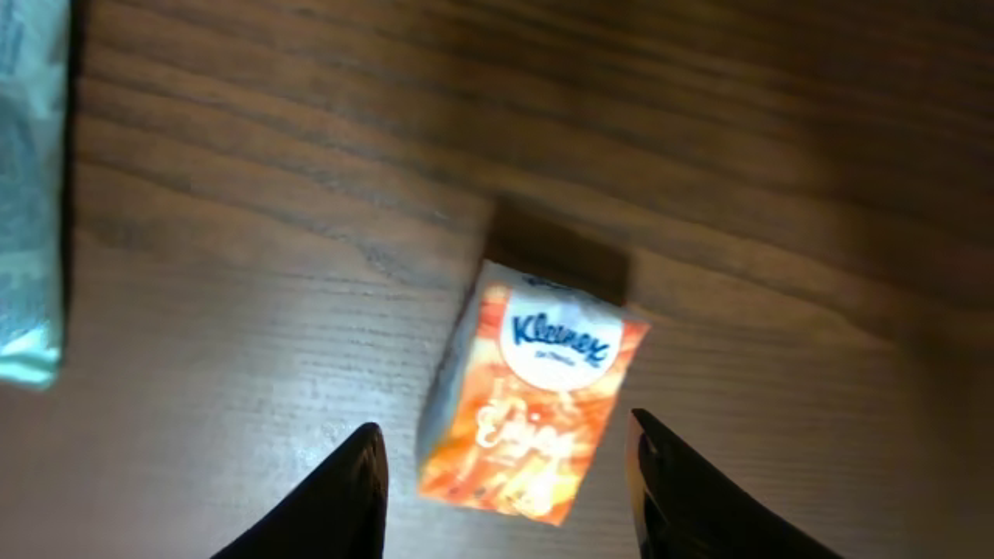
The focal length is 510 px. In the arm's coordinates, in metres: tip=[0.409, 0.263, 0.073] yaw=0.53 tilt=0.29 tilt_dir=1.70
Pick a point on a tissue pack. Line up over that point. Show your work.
Tissue pack: pixel (533, 395)
Going straight down, the gripper lands at: (473, 371)
Error right in the picture ≈ 0.017 m
Error up in the picture ≈ -0.008 m
Picture right, in the arm's axes = (cos(yaw), sin(yaw)) = (cos(0.53), sin(0.53)) = (0.863, 0.506)
Picture up, in the arm's axes = (-sin(yaw), cos(yaw)) = (-0.506, 0.863)
Move = error right × picture right + error up × picture up = 0.017 × (0.863, 0.506) + (-0.008) × (-0.506, 0.863) = (0.019, 0.002) m
Target = tip + move = (0.409, 0.263) + (0.019, 0.002) = (0.428, 0.265) m
Distance to move = √(0.019² + 0.002²) = 0.019 m
Lined up already (within 0.02 m)? 0.019 < 0.02, so yes
